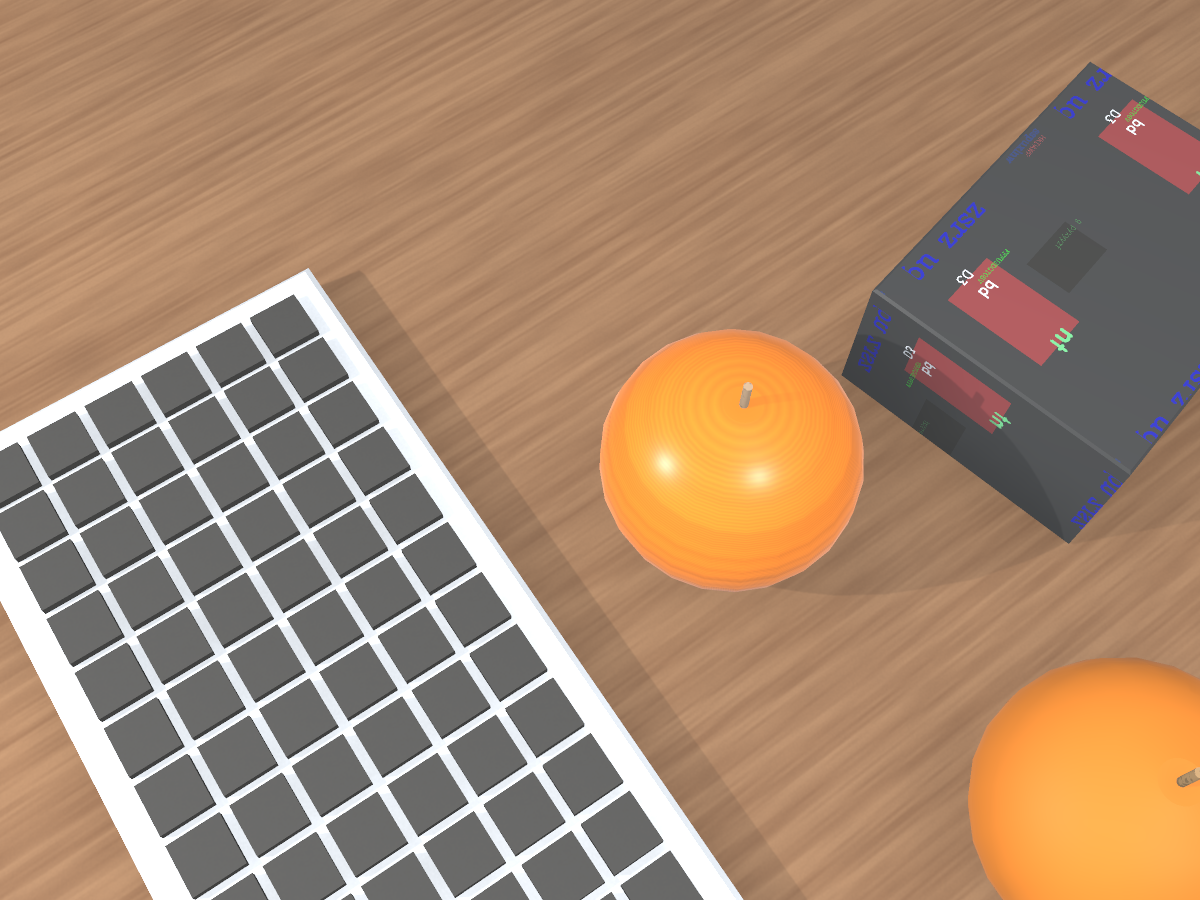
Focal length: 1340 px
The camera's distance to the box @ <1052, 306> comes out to 39.0 centimetres.
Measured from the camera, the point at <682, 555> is 36.5 centimetres away.
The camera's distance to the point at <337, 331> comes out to 42.8 centimetres.
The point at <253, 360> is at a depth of 42.0 centimetres.
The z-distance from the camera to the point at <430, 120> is 48.2 centimetres.
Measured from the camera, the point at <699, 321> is 44.8 centimetres away.
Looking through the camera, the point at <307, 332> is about 42.4 centimetres away.
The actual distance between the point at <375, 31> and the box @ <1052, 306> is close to 26.8 centimetres.
